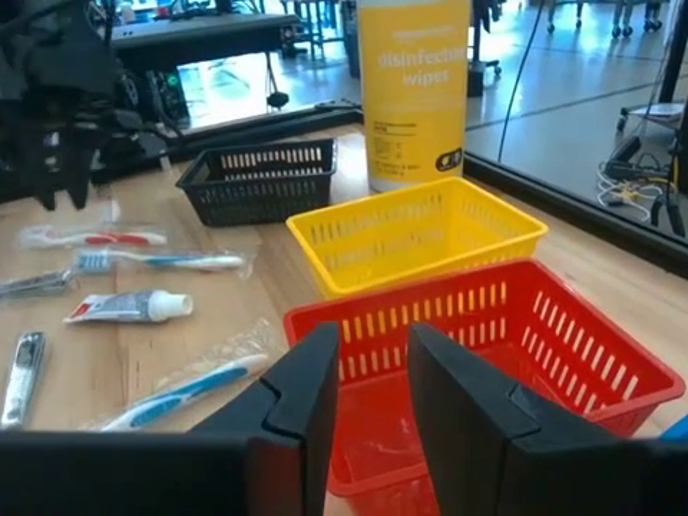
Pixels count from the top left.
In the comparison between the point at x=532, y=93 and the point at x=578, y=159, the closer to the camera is the point at x=578, y=159.
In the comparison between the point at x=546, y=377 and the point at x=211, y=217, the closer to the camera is the point at x=546, y=377.
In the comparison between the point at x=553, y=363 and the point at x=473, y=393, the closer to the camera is the point at x=473, y=393.
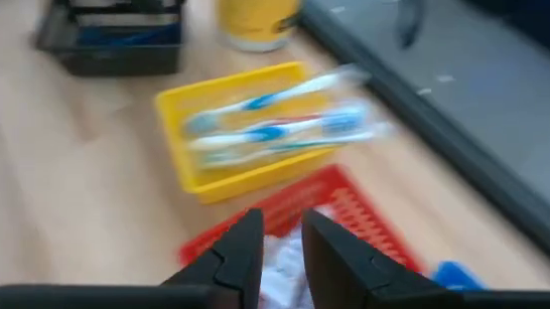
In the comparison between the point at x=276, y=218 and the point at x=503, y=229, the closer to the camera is the point at x=276, y=218.
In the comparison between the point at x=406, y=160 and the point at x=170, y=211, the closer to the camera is the point at x=170, y=211.
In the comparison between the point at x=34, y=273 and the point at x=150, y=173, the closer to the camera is the point at x=34, y=273.
